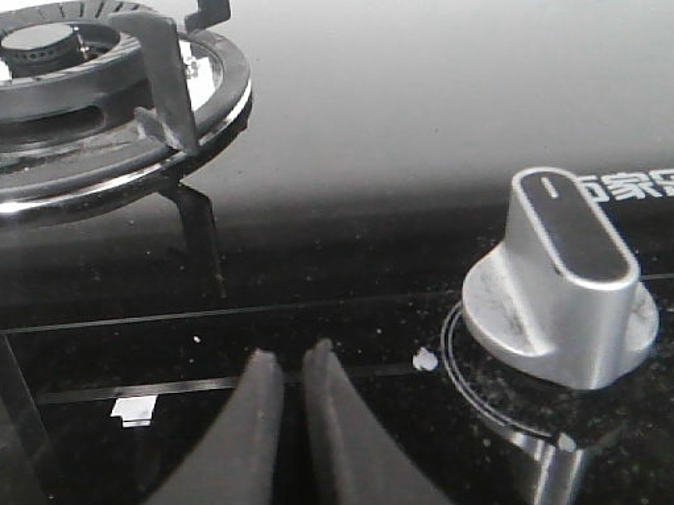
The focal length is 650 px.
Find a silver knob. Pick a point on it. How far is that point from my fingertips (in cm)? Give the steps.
Where the fingertips would meet: at (289, 399), depth ≈ 11.6 cm
Silver knob: at (561, 282), depth ≈ 12.6 cm
Forward = object depth - fingertip depth = 12.6 - 11.6 = 1.0 cm
Right of the fingertips ≈ 5.2 cm
Down from the fingertips ≈ -2.0 cm
Distance = sqrt(forward^2 + right^2 + down^2) = sqrt(1.0^2 + 5.2^2 + (-2.0)^2) = 5.7 cm
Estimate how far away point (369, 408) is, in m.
0.152
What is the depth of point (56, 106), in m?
0.277
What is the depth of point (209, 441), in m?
0.082
